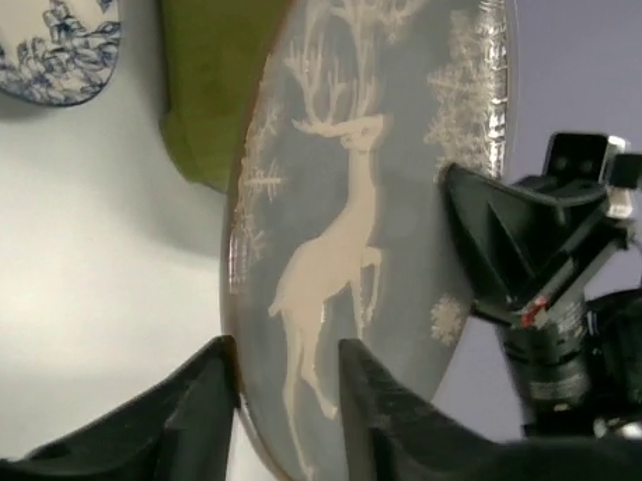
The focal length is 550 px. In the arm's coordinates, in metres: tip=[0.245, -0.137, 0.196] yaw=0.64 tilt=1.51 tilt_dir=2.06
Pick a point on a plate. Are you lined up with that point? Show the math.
Plate: at (25, 13)
Going straight down, the gripper lands at: (263, 350)
Offset right in the picture: about 0.003 m
Offset up in the picture: about 0.246 m
Picture right, in the arm's axes = (cos(yaw), sin(yaw)) = (cos(0.64), sin(0.64)) = (0.802, 0.597)
Picture up, in the arm's axes = (-sin(yaw), cos(yaw)) = (-0.597, 0.802)
Move = offset right * picture right + offset up * picture up = 0.003 * (0.802, 0.597) + 0.246 * (-0.597, 0.802) = (-0.144, 0.199) m
New position = tip + move = (0.245, -0.137) + (-0.144, 0.199) = (0.101, 0.062) m
Distance to move = sqrt((-0.144)^2 + 0.199^2) = 0.246 m
Lined up (within 0.02 m)? 0.246 >= 0.02, so no
